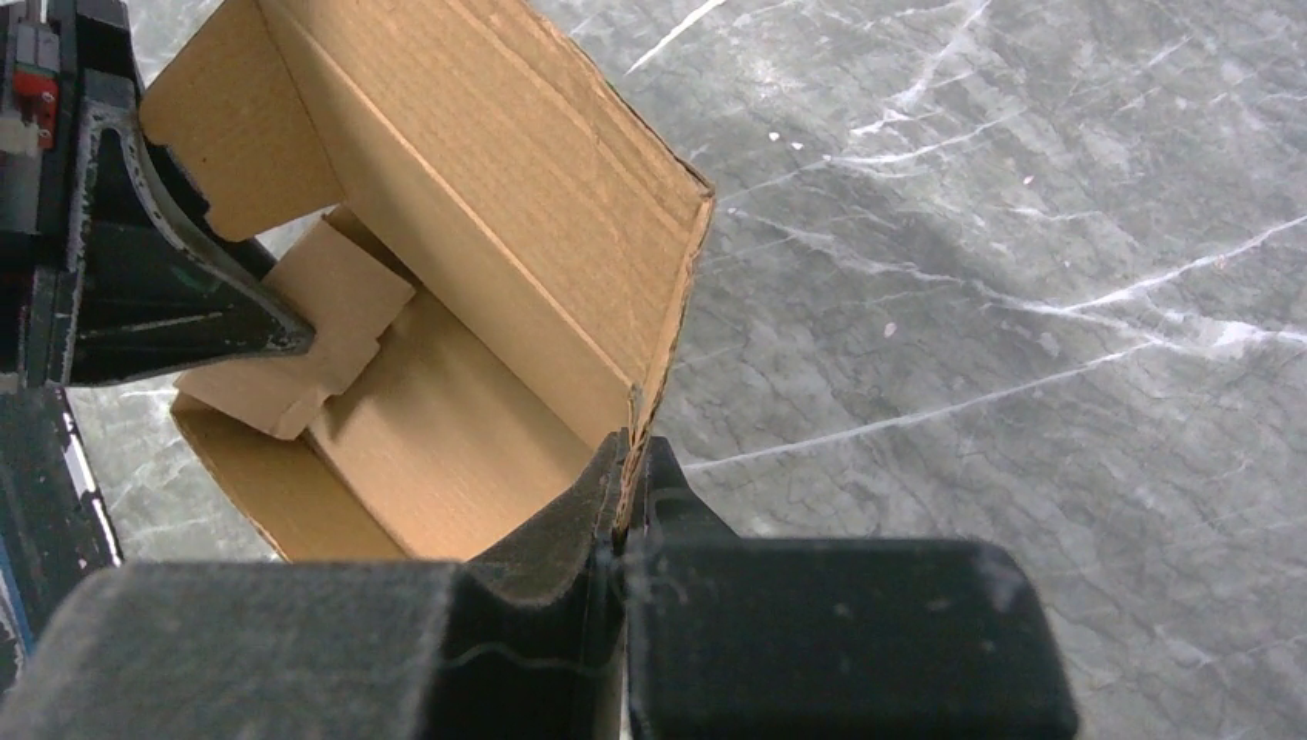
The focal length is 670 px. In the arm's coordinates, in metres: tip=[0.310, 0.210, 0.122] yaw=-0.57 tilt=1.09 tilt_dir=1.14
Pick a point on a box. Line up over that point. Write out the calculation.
Box: pixel (424, 114)
Where the gripper would land: (725, 475)
Error right in the image: about -0.046 m
Error up in the image: about 0.077 m
Image right, in the arm's axes = (cos(yaw), sin(yaw)) = (cos(-0.57), sin(-0.57)) = (0.842, -0.540)
Image up, in the arm's axes = (-sin(yaw), cos(yaw)) = (0.540, 0.842)
Move = error right * image right + error up * image up = -0.046 * (0.842, -0.540) + 0.077 * (0.540, 0.842) = (0.003, 0.090) m
Goal = tip + move = (0.310, 0.210) + (0.003, 0.090) = (0.313, 0.300) m
Length of the move = sqrt(0.003^2 + 0.090^2) = 0.090 m
Lined up already (within 0.02 m)? 0.090 >= 0.02, so no
